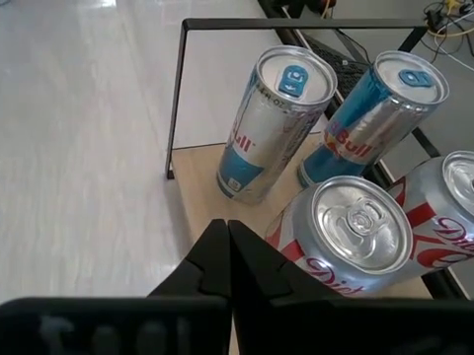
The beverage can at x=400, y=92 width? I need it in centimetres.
Approximately 5 centimetres
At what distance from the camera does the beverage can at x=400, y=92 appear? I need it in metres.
Approximately 0.21 metres
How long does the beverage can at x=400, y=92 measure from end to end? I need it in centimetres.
Approximately 14 centimetres
